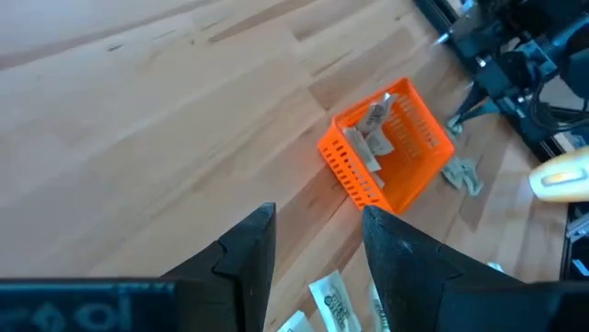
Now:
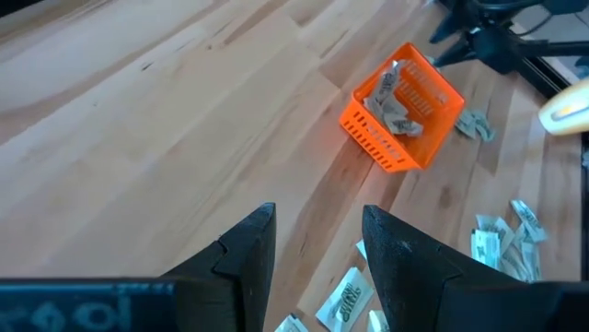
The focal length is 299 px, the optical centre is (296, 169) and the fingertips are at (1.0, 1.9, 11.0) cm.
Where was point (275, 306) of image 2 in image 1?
out of view
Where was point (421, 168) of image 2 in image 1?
[395, 212]
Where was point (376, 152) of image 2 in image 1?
[351, 187]
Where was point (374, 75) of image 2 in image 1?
[362, 103]
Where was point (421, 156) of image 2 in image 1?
[397, 199]
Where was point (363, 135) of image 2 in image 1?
[340, 165]
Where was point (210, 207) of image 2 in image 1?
[152, 213]
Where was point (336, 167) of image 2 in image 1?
[306, 193]
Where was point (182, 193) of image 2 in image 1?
[123, 193]
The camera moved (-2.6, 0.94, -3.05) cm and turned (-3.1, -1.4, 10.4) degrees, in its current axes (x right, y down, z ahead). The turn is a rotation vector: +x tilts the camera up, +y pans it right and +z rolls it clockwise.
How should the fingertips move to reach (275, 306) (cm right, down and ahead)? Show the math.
Match in image 1: out of view, so can't triangulate
Depth by eye ≈ 26.1 cm
Right of the camera = (x - centre x) × depth / focal length = (275 - 296) × 26.1 / 299 = -1.8 cm
Down from the camera = (y - centre y) × depth / focal length = (306 - 169) × 26.1 / 299 = 12.0 cm
From the fingertips = (right, down, depth) - fingertips = (-1.8, 12.0, 26.1) - (1.0, 1.9, 11.0) = (-2.8, 10.1, 15.1) cm
Would closing now pinch that exact spot? no
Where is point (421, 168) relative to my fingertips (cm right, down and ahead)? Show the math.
Match in image 1: (395, 212)
Lens distortion: small
Without the rotation = (395, 212) rotated by (3.1, 1.4, -10.4) degrees = (407, 177)
Shift in x = 407 - 421 = -14 px
Pixels from centre = 407 - 296 = 111 px
Depth = (focal length × move right - pixels from centre × move ahead) / shift = (299 × (-2.6) - 111 × (-3.05)) / (-14) = (-777.4 - (-338.55)) / (-14) = -438.85 / (-14) = 31.3 cm
Right of the camera = (x - centre x) × depth / focal length = (421 - 296) × 31.3 / 299 = 13.1 cm
Down from the camera = (y - centre y) × depth / focal length = (168 - 169) × 31.3 / 299 = -0.1 cm
From the fingertips = (right, down, depth) - fingertips = (13.1, -0.1, 31.3) - (1.0, 1.9, 11.0) = (12.1, -2.0, 20.3) cm
Would closing now pinch that exact spot? no
